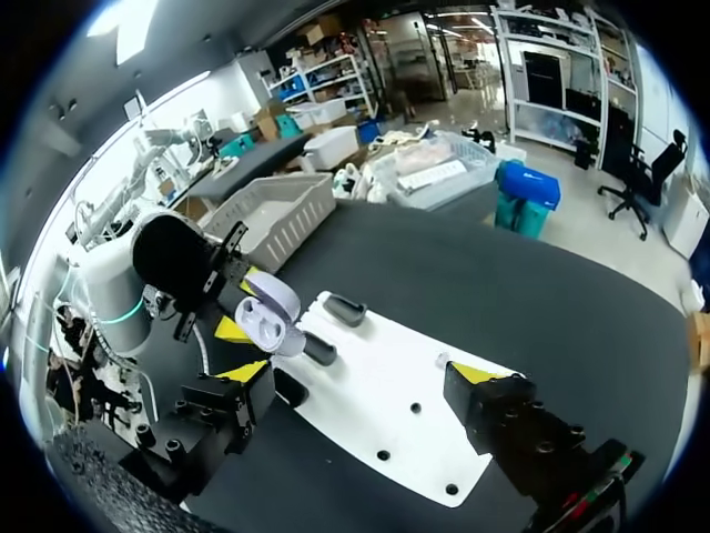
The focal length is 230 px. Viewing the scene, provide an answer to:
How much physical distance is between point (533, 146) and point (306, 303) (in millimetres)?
3105

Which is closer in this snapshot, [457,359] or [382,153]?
[457,359]

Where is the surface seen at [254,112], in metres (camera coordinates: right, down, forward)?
(-2.158, -3.406, 3.552)

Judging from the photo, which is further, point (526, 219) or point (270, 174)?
point (270, 174)

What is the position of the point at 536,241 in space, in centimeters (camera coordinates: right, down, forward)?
(28.3, -6.0, 29.5)

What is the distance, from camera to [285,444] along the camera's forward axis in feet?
0.73

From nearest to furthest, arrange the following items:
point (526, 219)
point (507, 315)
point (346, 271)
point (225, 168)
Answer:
point (507, 315) < point (346, 271) < point (526, 219) < point (225, 168)

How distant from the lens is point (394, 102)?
3.00 meters

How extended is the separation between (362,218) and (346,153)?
1.44m

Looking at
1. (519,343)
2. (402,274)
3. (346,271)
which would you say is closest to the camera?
(519,343)

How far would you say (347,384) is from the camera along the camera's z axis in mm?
248

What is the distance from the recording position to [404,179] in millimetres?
704

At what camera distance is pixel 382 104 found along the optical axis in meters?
2.84

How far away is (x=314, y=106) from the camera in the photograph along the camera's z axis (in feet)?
7.39

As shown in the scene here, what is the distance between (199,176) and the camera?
2.32m

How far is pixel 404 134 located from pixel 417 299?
1.26 m

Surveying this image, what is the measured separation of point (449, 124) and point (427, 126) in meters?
2.35

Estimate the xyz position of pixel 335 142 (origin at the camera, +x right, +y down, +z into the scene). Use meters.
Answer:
(-0.179, -1.005, 1.515)

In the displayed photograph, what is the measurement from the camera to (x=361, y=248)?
1.305 ft

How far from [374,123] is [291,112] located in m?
1.16

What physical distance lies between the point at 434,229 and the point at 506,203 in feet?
3.32

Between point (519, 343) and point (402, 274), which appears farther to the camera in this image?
point (402, 274)

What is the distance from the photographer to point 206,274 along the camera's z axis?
0.636ft
